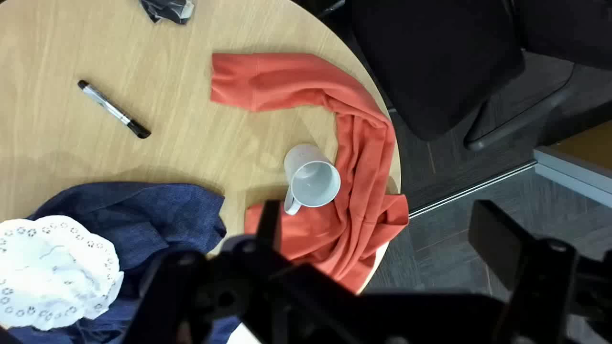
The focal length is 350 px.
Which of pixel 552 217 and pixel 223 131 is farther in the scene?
pixel 552 217

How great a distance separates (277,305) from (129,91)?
0.648m

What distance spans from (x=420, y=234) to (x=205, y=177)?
1435 mm

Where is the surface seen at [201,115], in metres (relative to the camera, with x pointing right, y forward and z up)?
(-0.206, 0.671, 0.110)

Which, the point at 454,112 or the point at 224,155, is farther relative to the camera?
the point at 454,112

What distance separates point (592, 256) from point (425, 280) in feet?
3.761

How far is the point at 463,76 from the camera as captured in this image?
1.057 m

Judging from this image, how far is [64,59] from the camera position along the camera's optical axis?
1.948 ft

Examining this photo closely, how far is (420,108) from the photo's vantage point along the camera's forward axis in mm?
1063

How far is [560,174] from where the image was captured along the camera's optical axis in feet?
5.477

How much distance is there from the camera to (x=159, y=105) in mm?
649

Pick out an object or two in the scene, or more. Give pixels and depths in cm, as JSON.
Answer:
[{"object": "marker", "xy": [115, 110], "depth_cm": 61.6}, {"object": "mug", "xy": [312, 178], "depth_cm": 69.6}, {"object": "tabletop", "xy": [191, 134], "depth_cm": 68.1}]

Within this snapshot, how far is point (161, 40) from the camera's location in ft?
2.004

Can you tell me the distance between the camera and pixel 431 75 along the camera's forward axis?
3.397 ft

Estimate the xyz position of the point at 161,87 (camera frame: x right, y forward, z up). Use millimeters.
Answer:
(-269, 638, 157)

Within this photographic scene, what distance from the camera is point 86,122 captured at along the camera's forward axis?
0.635 meters

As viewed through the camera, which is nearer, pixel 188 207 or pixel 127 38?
pixel 127 38

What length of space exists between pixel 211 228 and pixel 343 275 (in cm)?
30.5
